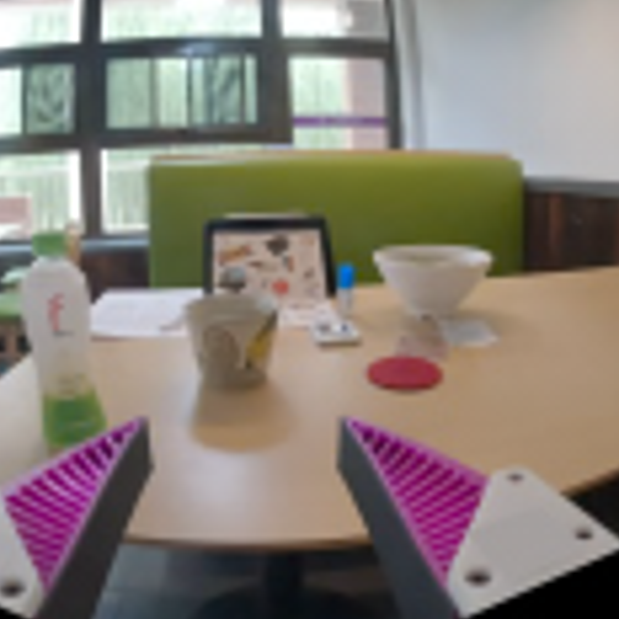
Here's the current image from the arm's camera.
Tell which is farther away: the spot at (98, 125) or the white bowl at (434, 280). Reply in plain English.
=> Depth comparison of the spot at (98, 125) and the white bowl at (434, 280): the farther is the spot at (98, 125).
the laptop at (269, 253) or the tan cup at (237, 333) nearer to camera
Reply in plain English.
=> Comparing how far the laptop at (269, 253) and the tan cup at (237, 333) are from the camera, the nearer is the tan cup.
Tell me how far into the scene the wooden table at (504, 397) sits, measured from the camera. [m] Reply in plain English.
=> Looking through the camera, the wooden table at (504, 397) is about 0.463 m away.
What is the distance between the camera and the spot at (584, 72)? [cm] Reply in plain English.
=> Looking through the camera, the spot at (584, 72) is about 138.6 cm away.
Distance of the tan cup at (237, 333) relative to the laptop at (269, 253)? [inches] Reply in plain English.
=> The actual distance between the laptop at (269, 253) and the tan cup at (237, 333) is close to 17.6 in.
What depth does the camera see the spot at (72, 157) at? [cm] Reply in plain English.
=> Relative to the camera, the spot at (72, 157) sits at a depth of 288.3 cm.
